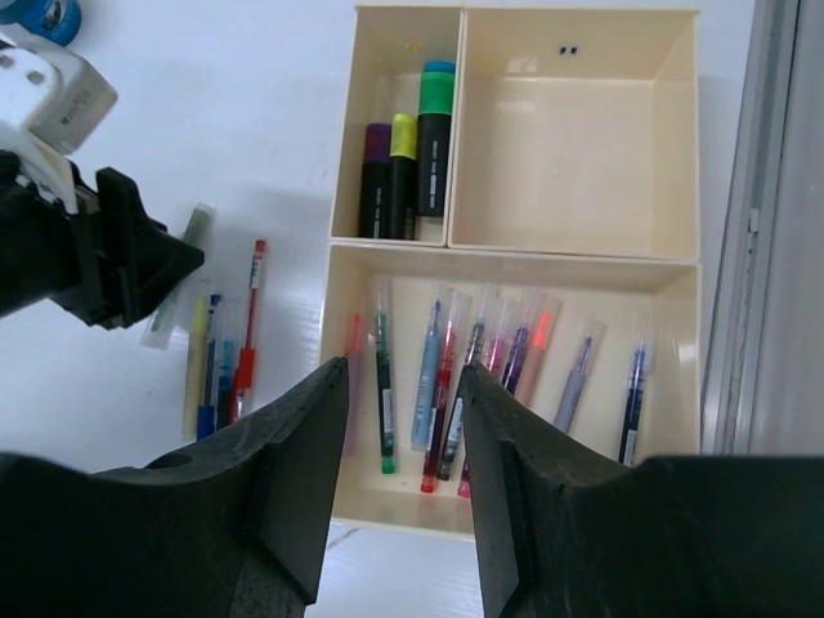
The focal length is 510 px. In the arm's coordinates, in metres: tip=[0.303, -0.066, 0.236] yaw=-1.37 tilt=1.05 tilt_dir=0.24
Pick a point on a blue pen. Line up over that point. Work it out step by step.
Blue pen: pixel (641, 357)
Where the gripper would land: (439, 386)
Gap right in the image ≈ 0.140 m
Gap up in the image ≈ 0.019 m
Image right, in the arm's axes = (cos(yaw), sin(yaw)) = (cos(-1.37), sin(-1.37)) = (0.199, -0.980)
Image up, in the arm's axes = (-sin(yaw), cos(yaw)) = (0.980, 0.199)
Move = gap right · image right + gap up · image up = 0.140 · (0.199, -0.980) + 0.019 · (0.980, 0.199) = (0.046, -0.133) m
New position = tip + move = (0.303, -0.066) + (0.046, -0.133) = (0.349, -0.199) m
Distance to move = √(0.046² + (-0.133)²) = 0.141 m
Lined up already (within 0.02 m)? 0.141 ≥ 0.02, so no
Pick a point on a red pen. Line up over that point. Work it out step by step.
Red pen: pixel (456, 299)
Where the gripper would land: (439, 386)
Gap right in the image ≈ 0.012 m
Gap up in the image ≈ 0.062 m
Image right, in the arm's axes = (cos(yaw), sin(yaw)) = (cos(-1.37), sin(-1.37)) = (0.199, -0.980)
Image up, in the arm's axes = (-sin(yaw), cos(yaw)) = (0.980, 0.199)
Move = gap right · image right + gap up · image up = 0.012 · (0.199, -0.980) + 0.062 · (0.980, 0.199) = (0.063, 0.001) m
New position = tip + move = (0.303, -0.066) + (0.063, 0.001) = (0.366, -0.065) m
Distance to move = √(0.063² + 0.001²) = 0.063 m
Lined up already (within 0.02 m)? 0.063 ≥ 0.02, so no
